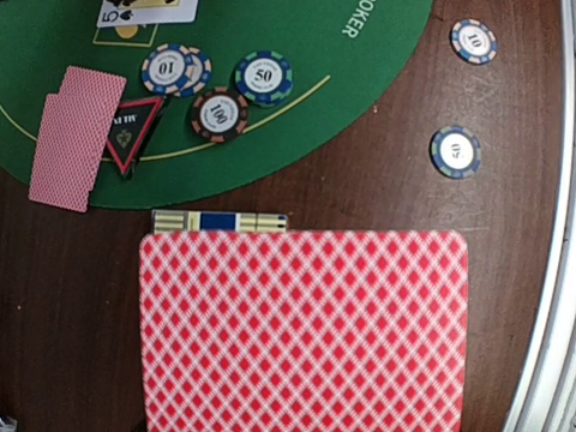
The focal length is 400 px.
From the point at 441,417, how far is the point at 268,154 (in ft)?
0.76

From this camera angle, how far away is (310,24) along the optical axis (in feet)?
0.93

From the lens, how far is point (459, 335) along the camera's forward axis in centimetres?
6.8

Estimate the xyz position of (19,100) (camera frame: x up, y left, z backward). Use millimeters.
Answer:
(103, 234, -290)

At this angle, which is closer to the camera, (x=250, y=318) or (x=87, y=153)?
(x=250, y=318)

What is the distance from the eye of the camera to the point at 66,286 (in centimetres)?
28.2

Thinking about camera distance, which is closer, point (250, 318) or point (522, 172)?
point (250, 318)

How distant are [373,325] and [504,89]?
288 millimetres

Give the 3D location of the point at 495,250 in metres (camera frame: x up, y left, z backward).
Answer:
(-0.025, -0.154, -0.272)

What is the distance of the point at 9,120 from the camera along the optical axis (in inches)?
11.40

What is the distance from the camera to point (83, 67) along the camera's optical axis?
0.947ft

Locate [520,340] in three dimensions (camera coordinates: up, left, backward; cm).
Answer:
(-9.5, -18.0, -26.7)

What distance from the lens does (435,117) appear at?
0.28 m

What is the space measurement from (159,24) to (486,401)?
1.293 feet

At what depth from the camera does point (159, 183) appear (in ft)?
0.92

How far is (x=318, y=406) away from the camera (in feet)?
0.23

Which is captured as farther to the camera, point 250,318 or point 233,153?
point 233,153

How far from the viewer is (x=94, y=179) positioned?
0.28 meters

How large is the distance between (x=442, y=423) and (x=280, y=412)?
31 millimetres

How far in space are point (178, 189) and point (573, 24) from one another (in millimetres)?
374

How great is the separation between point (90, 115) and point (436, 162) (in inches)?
10.15
